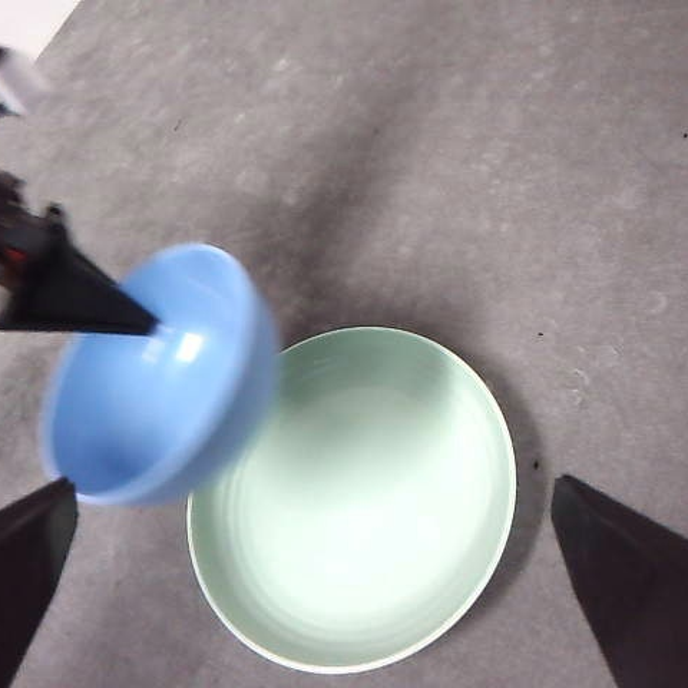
Prompt: For a person standing where the camera is and facing the same way, which hand, left or right, is nearer to the blue bowl at (x=151, y=412)?
[A] left
[B] right
Response: A

Prompt: For the longest reach from an image edge to the blue bowl at (x=151, y=412), should the arm enter from the right or left edge?
[A] left
[B] right
Response: B

